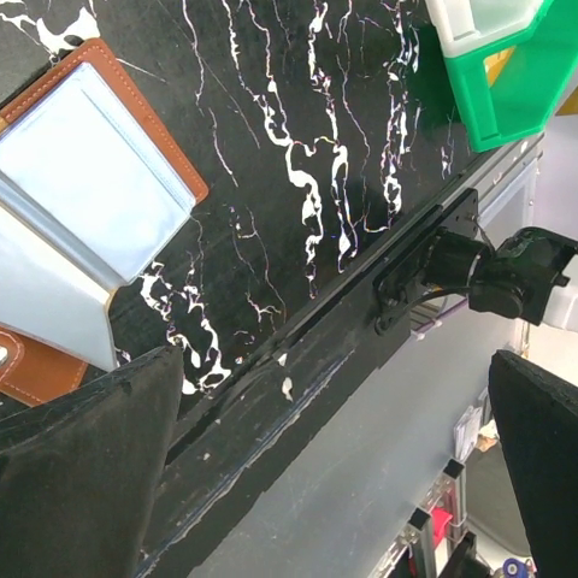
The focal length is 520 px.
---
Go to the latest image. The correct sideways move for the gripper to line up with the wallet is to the left.
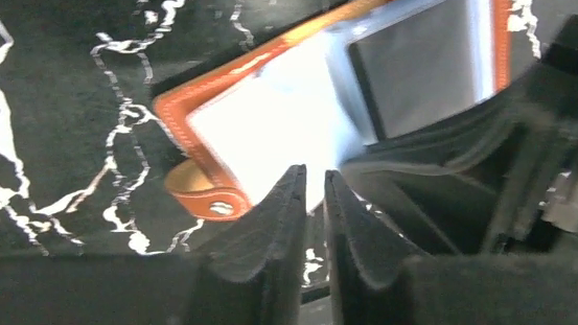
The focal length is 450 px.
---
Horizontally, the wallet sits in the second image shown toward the right.
